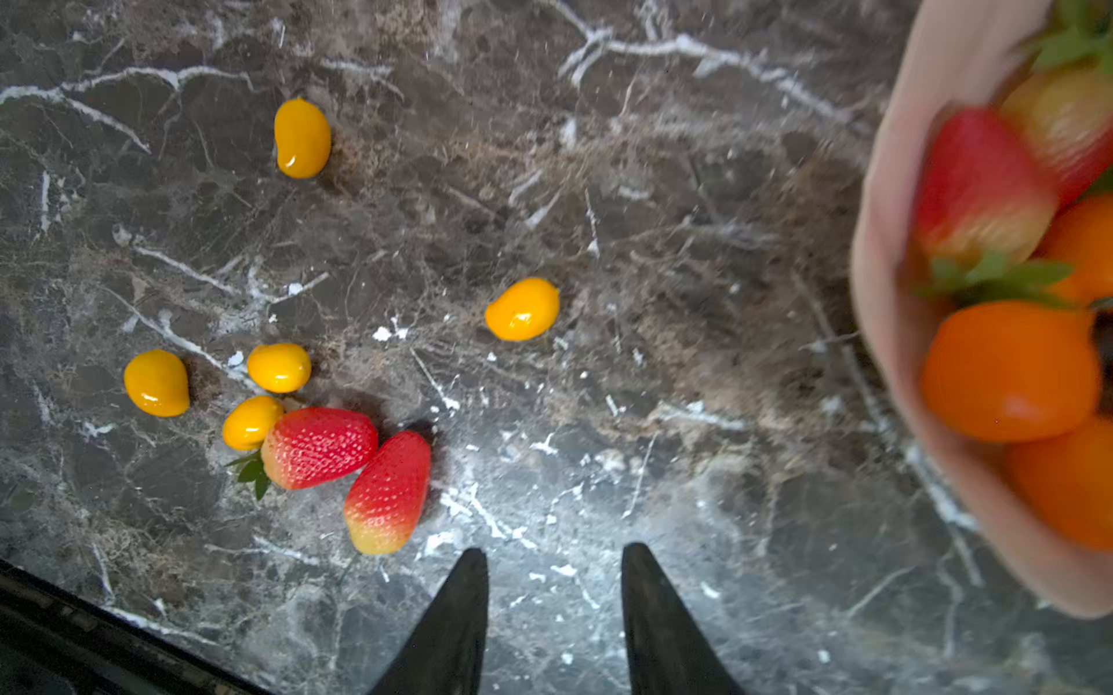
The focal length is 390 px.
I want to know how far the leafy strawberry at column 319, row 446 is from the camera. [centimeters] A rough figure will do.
roughly 20 centimeters
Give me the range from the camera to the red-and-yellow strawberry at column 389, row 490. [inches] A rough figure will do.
roughly 8 inches
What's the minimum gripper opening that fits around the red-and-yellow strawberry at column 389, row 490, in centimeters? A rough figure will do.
roughly 4 centimeters
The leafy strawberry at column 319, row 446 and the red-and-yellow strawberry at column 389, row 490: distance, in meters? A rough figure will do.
roughly 0.04 meters
